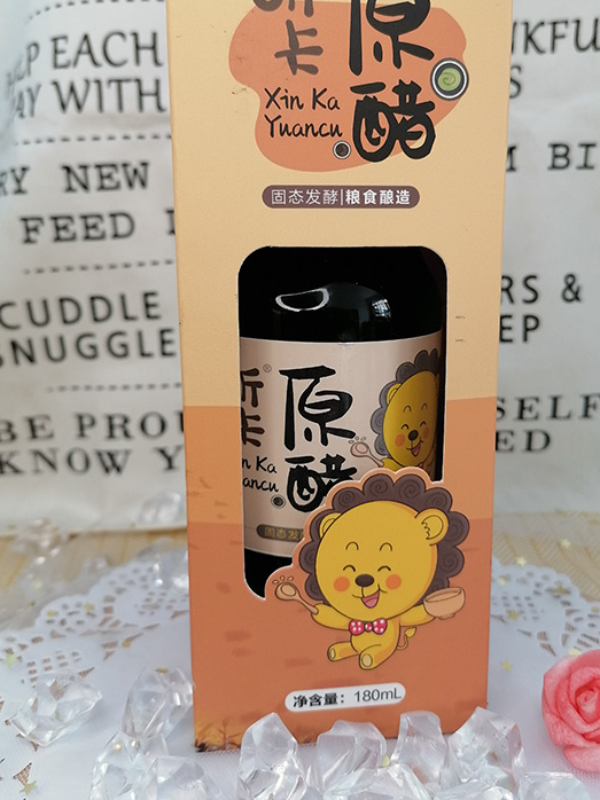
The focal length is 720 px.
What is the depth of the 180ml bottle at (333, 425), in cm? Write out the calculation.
Endpoints: (263, 249), (263, 596)
True span ≈ 9.4 cm
Span in pixels = 596 - 249 = 347 px
Depth = focal length × true span / span in pixels = 720 × 9.4 / 347 = 19.5 cm
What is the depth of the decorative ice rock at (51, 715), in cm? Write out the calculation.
Endpoints: (81, 677), (33, 743)
True span ≈ 2.0 cm
Span in pixels = √((81 - 33)² + (743 - 677)²) = 82 px
Depth = focal length × true span / span in pixels = 720 × 2.0 / 82 = 17.6 cm
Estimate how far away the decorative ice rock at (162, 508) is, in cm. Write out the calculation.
Endpoints: (135, 518), (184, 518)
True span ≈ 2.1 cm
Span in pixels = 184 - 135 = 49 px
Depth = focal length × true span / span in pixels = 720 × 2.1 / 49 = 30.9 cm
